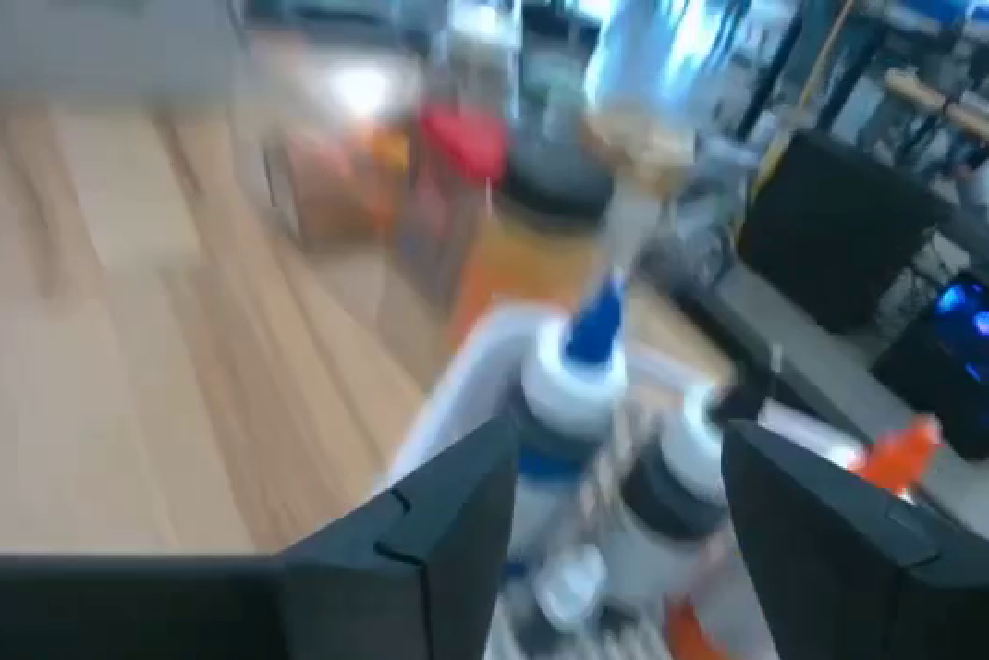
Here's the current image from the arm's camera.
alignment move for the white cap at (570, 579)?
0.012 m to the left, 0.078 m down
how far ahead of the gripper tips is the white cap at (570, 579) along its axis
0.049 m
